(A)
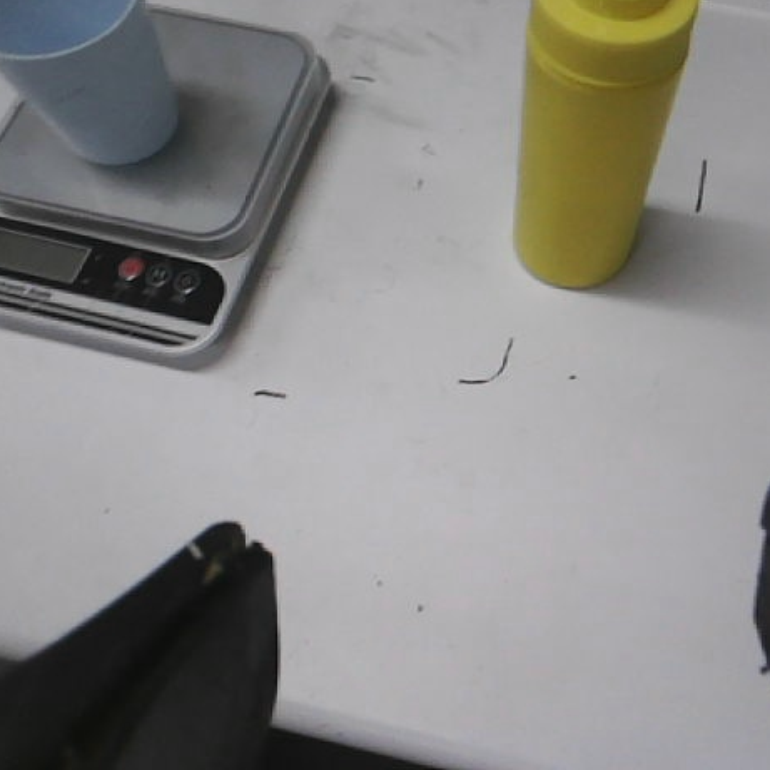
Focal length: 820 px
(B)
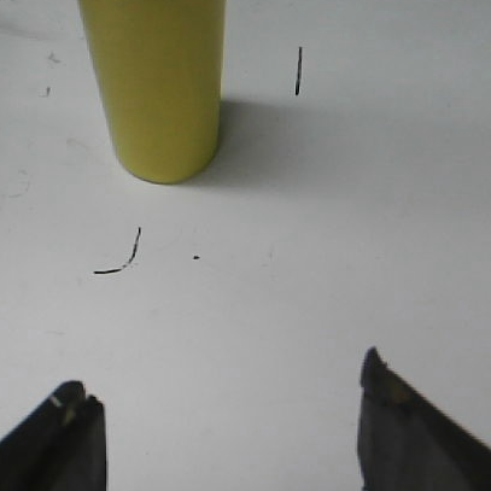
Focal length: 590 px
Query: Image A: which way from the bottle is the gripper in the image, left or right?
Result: Left
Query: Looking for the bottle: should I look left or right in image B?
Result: Left
